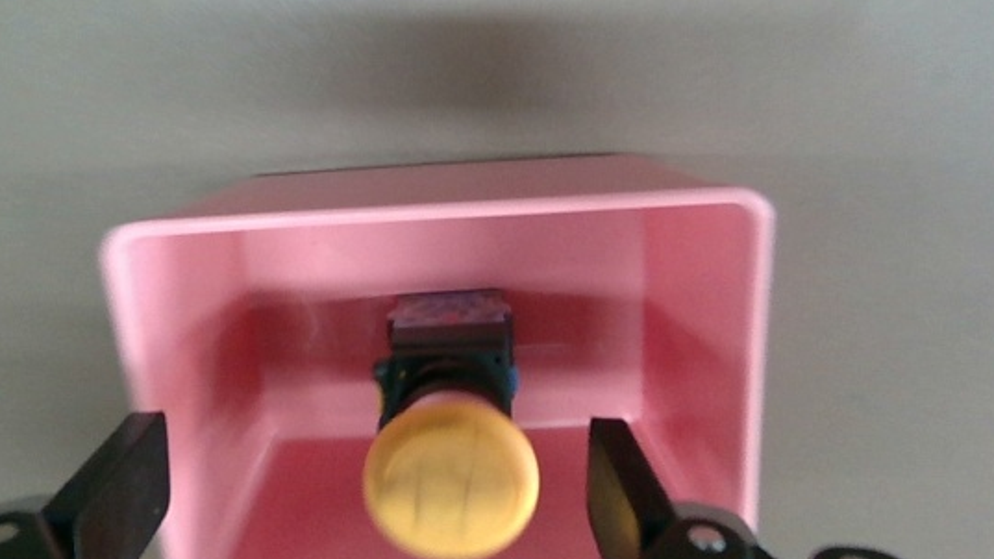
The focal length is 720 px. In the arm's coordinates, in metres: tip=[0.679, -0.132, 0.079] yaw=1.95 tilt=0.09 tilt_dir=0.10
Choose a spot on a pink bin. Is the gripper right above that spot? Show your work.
Pink bin: pixel (252, 300)
Spot straight below the gripper: (385, 435)
Gap right in the image: about -0.051 m
Gap up in the image: about 0.003 m
Image right, in the arm's axes = (cos(yaw), sin(yaw)) = (cos(1.95), sin(1.95)) = (-0.370, 0.929)
Image up, in the arm's axes = (-sin(yaw), cos(yaw)) = (-0.929, -0.370)
Move = gap right * image right + gap up * image up = -0.051 * (-0.370, 0.929) + 0.003 * (-0.929, -0.370) = (0.016, -0.048) m
Goal = tip + move = (0.679, -0.132) + (0.016, -0.048) = (0.695, -0.180) m
Length of the move = sqrt(0.016^2 + (-0.048)^2) = 0.051 m
Lined up (within 0.02 m)? 0.051 >= 0.02, so no
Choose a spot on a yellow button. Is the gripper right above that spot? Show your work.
Yellow button: pixel (450, 476)
Spot straight below the gripper: (385, 435)
Gap right in the image: about 0.015 m
Gap up in the image: about -0.005 m
Image right, in the arm's axes = (cos(yaw), sin(yaw)) = (cos(1.95), sin(1.95)) = (-0.370, 0.929)
Image up, in the arm's axes = (-sin(yaw), cos(yaw)) = (-0.929, -0.370)
Move = gap right * image right + gap up * image up = 0.015 * (-0.370, 0.929) + (-0.005) * (-0.929, -0.370) = (-0.001, 0.016) m
Goal = tip + move = (0.679, -0.132) + (-0.001, 0.016) = (0.678, -0.116) m
Length of the move = sqrt((-0.001)^2 + 0.016^2) = 0.016 m
Lined up (within 0.02 m)? 0.016 < 0.02, so yes
